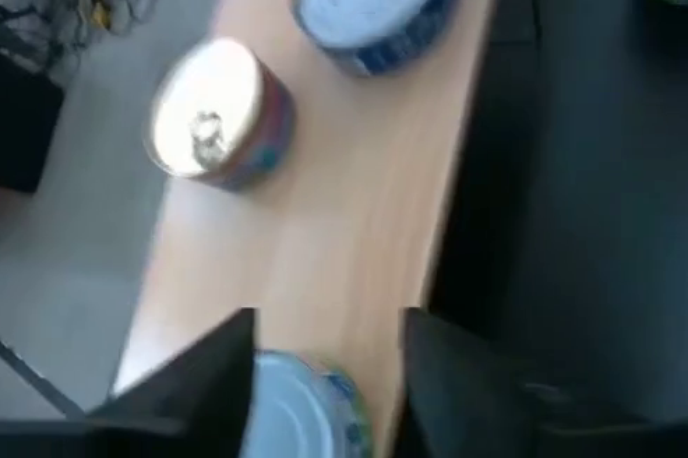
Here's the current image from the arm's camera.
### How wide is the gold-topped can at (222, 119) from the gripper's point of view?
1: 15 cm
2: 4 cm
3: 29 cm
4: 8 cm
4

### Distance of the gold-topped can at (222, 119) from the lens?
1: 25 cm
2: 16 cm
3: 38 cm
1

